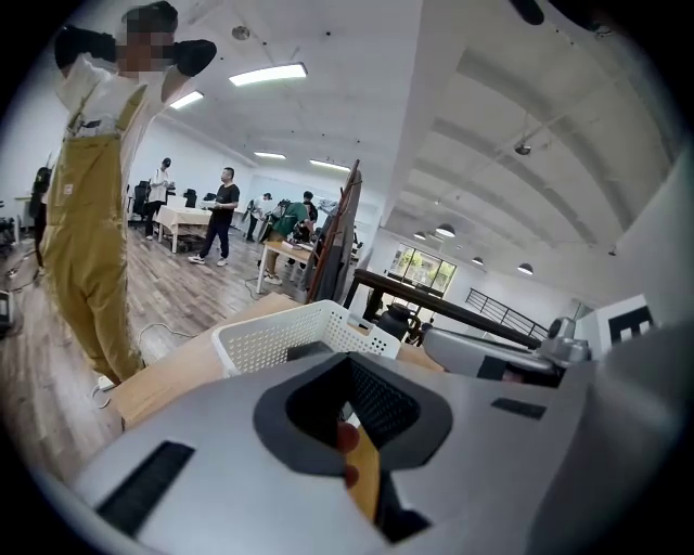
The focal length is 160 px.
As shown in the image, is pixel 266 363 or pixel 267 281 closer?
pixel 266 363

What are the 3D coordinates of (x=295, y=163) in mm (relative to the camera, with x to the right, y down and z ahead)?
(-1619, -3597, 4569)

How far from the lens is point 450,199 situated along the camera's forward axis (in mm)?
4272

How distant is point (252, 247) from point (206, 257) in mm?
1559

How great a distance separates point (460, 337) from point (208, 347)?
56.5cm

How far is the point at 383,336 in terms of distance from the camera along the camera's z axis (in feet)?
1.35

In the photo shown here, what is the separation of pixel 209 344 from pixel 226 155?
222.01 inches

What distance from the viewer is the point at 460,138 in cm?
201.3

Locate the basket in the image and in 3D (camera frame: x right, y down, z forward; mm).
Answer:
(287, 334), at (-138, 144, 366)

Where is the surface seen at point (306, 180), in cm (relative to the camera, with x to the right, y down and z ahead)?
(-123.9, -296.2, 467.1)

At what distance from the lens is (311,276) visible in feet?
3.98

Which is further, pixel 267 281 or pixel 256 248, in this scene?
pixel 256 248

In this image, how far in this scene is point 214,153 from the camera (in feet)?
10.16

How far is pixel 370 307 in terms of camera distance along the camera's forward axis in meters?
0.91

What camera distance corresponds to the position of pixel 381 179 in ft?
15.64

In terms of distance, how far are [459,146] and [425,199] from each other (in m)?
2.55

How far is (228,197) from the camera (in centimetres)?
205.6

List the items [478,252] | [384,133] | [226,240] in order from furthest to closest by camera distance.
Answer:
[478,252] → [384,133] → [226,240]
